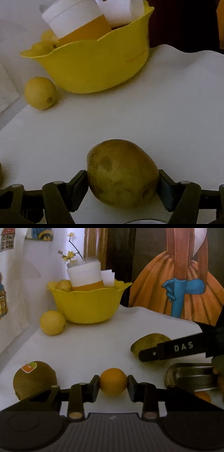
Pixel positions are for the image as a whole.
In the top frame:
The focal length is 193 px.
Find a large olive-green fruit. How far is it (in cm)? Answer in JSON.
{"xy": [122, 171], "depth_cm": 11.7}
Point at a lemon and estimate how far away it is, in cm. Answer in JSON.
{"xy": [40, 92], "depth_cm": 28.2}
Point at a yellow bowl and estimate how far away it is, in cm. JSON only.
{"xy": [93, 66], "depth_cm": 23.6}
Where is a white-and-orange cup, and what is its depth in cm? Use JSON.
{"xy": [73, 18], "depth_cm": 22.5}
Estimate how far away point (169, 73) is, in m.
0.28
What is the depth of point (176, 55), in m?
0.31
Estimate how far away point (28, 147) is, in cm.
25.3
